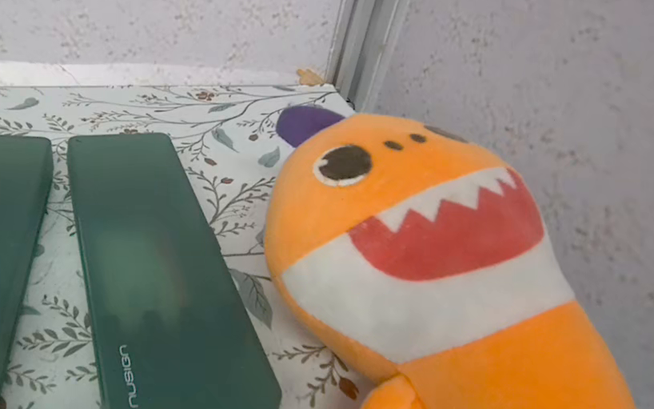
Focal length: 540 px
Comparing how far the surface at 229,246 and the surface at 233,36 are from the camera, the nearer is the surface at 229,246.
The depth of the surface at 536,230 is 10 inches.
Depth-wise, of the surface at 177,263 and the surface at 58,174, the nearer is the surface at 177,263.
